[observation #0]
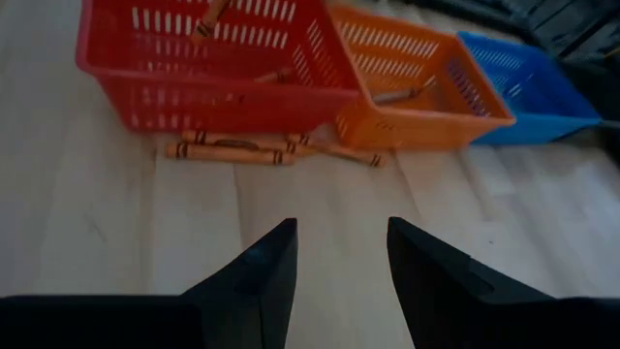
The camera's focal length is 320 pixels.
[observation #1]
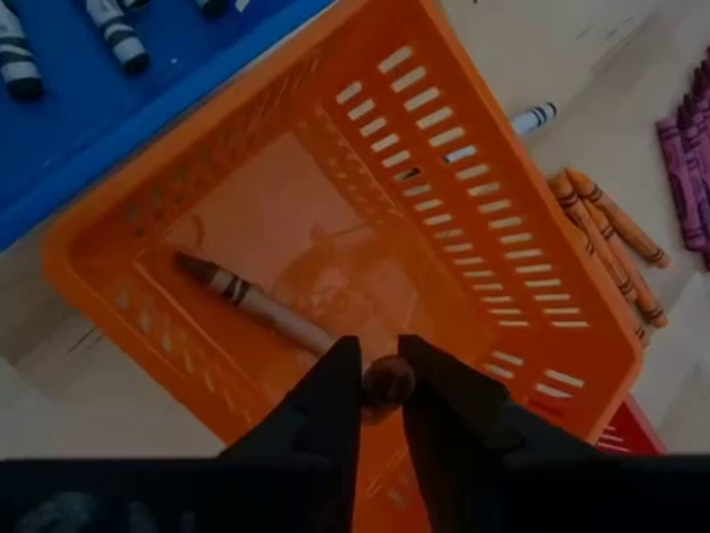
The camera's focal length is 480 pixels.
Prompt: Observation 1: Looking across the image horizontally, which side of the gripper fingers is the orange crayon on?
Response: right

